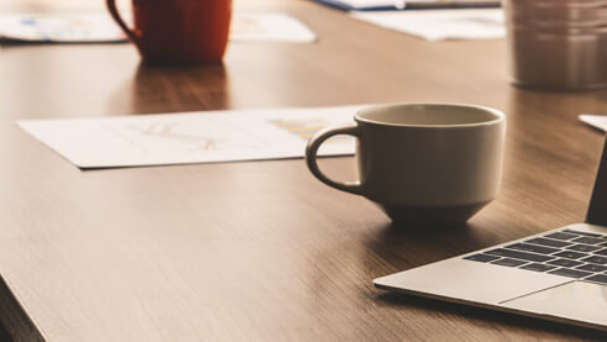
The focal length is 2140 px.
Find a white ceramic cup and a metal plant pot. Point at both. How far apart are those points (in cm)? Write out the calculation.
White ceramic cup: pixel (423, 161), depth ≈ 133.7 cm
Metal plant pot: pixel (564, 22), depth ≈ 182.7 cm
Gap in the image plane ≈ 15.0 cm
Depth gap = 182.7 - 133.7 = 49.0 cm
Total distance = √(gap in the image plane² + depth gap²) = √(15.0² + 49.0²) = 51.2 cm
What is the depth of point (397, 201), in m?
1.33
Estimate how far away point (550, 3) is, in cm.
182.6
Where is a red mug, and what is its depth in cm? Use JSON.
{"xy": [177, 9], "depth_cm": 193.0}
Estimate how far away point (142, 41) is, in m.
1.94
